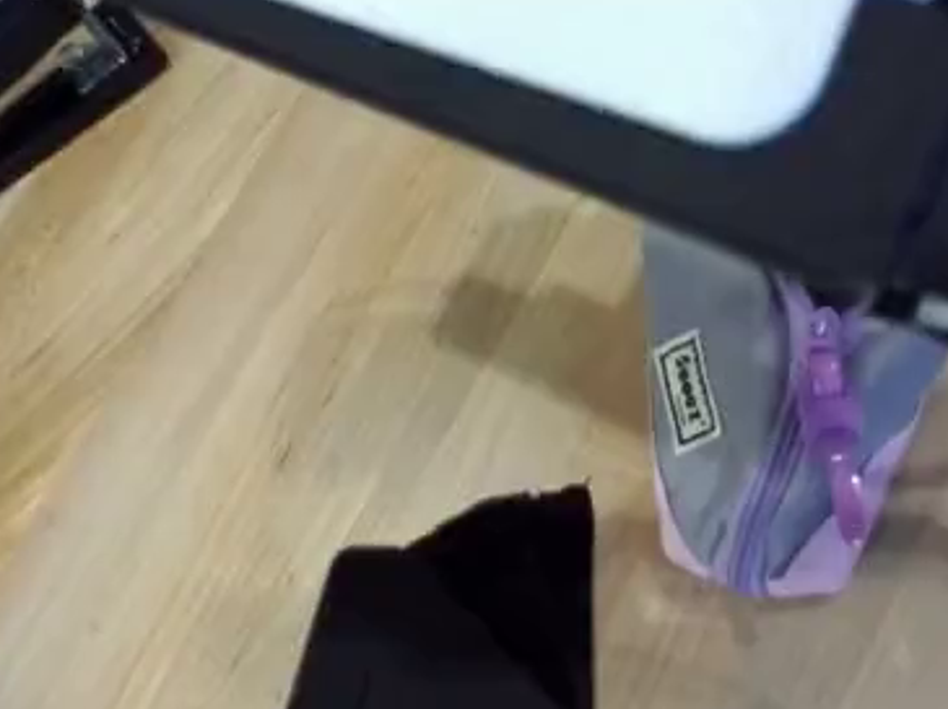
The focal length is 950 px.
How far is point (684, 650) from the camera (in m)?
0.356
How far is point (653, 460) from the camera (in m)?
0.371
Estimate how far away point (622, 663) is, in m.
0.357
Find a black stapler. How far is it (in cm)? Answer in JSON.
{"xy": [27, 63], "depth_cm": 39.2}
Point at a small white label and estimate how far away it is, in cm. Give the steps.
Pixel: (681, 357)
Endpoints: (673, 338), (699, 444)
Size in the image = sqrt((699 - 673)**2 + (444 - 338)**2) = 109 px
Physical size ~ 4.0 cm
Depth = focal length * physical size / size in the image = 950 * 4.0 / 109 = 34.9 cm
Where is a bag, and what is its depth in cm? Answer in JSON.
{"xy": [790, 380], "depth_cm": 28.3}
